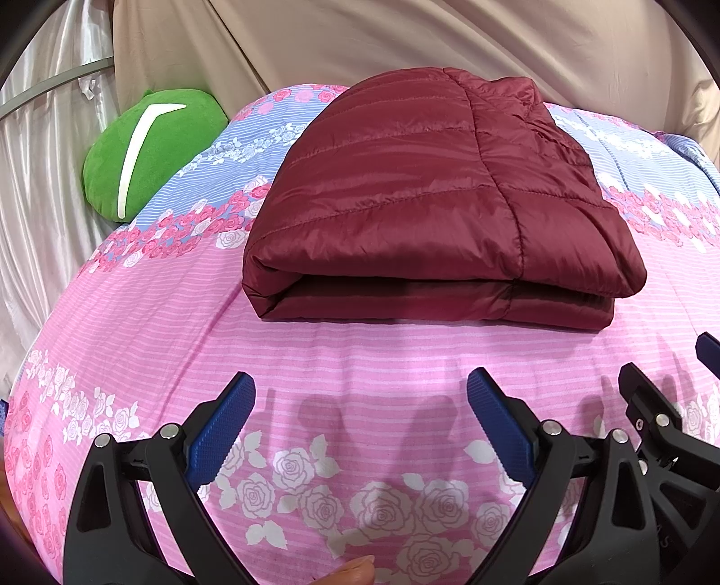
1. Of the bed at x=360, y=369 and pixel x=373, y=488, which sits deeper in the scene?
The bed at x=360, y=369.
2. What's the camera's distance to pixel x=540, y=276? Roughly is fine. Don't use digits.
Nine centimetres.
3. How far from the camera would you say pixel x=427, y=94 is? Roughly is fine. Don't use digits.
Fifteen centimetres.
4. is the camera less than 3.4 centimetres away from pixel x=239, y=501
No.
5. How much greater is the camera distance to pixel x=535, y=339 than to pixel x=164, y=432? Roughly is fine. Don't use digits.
Five centimetres.
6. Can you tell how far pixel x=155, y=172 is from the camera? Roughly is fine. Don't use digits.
Thirty-seven centimetres.
